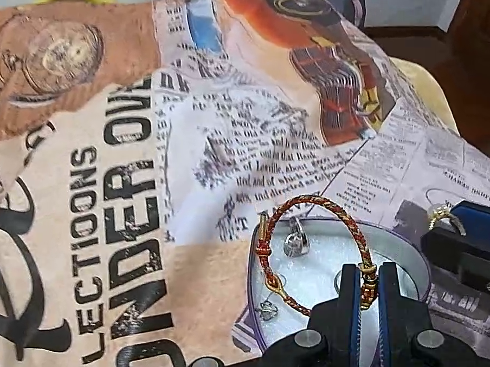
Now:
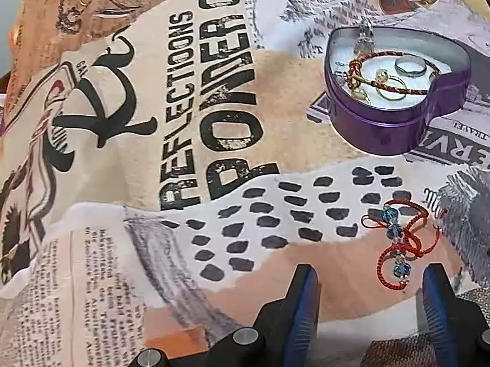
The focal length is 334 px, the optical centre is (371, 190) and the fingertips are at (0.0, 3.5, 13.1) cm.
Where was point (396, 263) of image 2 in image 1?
out of view
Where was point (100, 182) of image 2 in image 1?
out of view
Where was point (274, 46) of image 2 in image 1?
[187, 233]
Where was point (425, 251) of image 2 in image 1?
out of view
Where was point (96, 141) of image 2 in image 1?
[14, 352]
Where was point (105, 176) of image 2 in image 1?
out of view
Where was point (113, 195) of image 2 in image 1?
out of view
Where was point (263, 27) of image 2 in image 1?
[175, 190]
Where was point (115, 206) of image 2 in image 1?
out of view
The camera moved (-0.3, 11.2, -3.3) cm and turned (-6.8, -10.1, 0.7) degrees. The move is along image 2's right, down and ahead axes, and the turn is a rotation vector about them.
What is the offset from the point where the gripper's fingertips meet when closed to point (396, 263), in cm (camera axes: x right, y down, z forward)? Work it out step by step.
In image 1: out of view, so can't triangulate
Estimated depth ≈ 15.1 cm
Right of the camera = (x - centre x) × depth / focal length = (396 - 371) × 15.1 / 334 = 1.1 cm
Down from the camera = (y - centre y) × depth / focal length = (263 - 190) × 15.1 / 334 = 3.3 cm
Offset = (right, down, depth) - fingertips = (1.1, 3.3, 15.1) - (0.0, 3.5, 13.1) = (1.1, -0.2, 2.0) cm
Between the fingers? no
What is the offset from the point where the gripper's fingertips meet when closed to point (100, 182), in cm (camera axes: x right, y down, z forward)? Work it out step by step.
In image 1: out of view, so can't triangulate
Estimated depth ≈ 13.9 cm
Right of the camera ≈ -15.0 cm
Down from the camera ≈ -0.5 cm
Offset = (right, down, depth) - fingertips = (-15.0, -0.5, 13.9) - (0.0, 3.5, 13.1) = (-15.0, -4.0, 0.8) cm
Between the fingers? no
